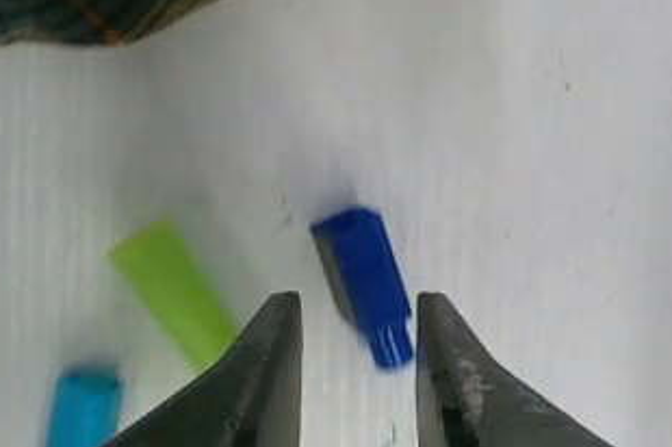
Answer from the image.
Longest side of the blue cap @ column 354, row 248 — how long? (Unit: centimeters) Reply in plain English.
Roughly 3 cm.
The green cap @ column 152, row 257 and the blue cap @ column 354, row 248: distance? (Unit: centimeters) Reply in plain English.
Roughly 4 cm in a straight line.
